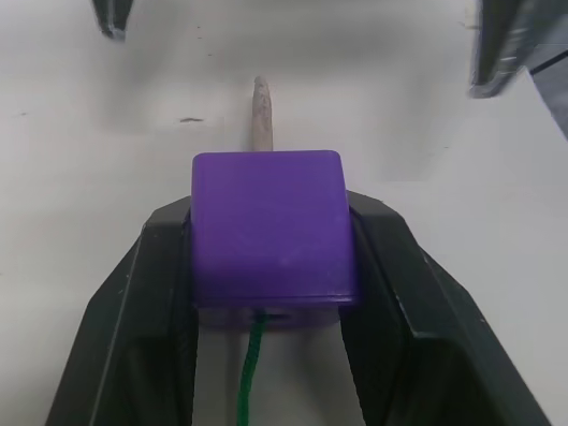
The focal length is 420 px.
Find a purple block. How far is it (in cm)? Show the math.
Position in the image: (273, 234)
Opposite edges: (193, 232), (350, 227)
Span in pixels = √((350 − 193)² + (232 − 227)²) = 157 px
Actual span ≈ 2.8 cm
Depth = focal length × actual span ÷ span in pixels = 420 × 2.8 ÷ 157 = 7.5 cm
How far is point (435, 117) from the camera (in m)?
0.119
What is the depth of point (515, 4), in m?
0.071
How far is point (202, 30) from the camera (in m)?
0.134
